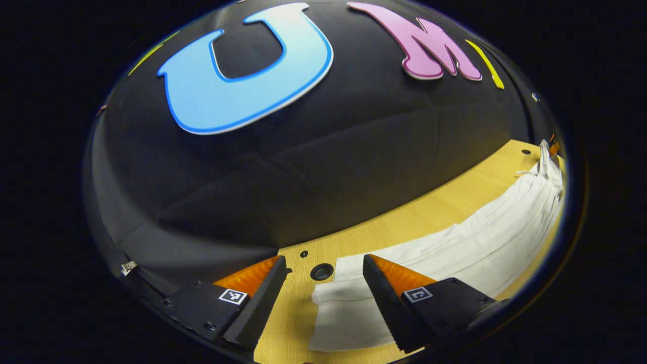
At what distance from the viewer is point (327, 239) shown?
38.5 cm

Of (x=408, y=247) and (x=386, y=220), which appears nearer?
(x=408, y=247)

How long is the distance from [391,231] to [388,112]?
27.6 cm

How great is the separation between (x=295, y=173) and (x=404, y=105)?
231 millimetres

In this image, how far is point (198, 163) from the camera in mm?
220

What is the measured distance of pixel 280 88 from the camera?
18.1 centimetres

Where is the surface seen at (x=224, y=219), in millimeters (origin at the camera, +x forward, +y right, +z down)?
(296, -213, 81)

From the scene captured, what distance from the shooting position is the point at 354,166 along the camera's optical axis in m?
0.276

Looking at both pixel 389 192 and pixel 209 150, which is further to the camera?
pixel 389 192

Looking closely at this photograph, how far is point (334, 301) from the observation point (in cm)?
21.3

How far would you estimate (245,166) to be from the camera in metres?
0.243

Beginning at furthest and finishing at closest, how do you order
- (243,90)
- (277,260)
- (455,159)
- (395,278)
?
(455,159)
(243,90)
(277,260)
(395,278)

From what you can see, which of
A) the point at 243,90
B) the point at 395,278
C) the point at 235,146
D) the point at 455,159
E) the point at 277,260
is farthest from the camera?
the point at 455,159

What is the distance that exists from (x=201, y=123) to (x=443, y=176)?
52.4 cm

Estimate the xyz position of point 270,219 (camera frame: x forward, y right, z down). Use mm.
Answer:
(318, -110, 77)

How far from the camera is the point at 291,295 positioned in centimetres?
25.4

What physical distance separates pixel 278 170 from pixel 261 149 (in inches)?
1.92

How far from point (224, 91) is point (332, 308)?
42.4cm

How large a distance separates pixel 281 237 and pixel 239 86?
0.360 m

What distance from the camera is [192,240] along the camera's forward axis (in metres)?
0.292

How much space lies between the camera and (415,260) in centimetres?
22.8

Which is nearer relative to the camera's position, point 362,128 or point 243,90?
point 243,90

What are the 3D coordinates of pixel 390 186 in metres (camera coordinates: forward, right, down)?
(0.316, 0.141, -0.001)
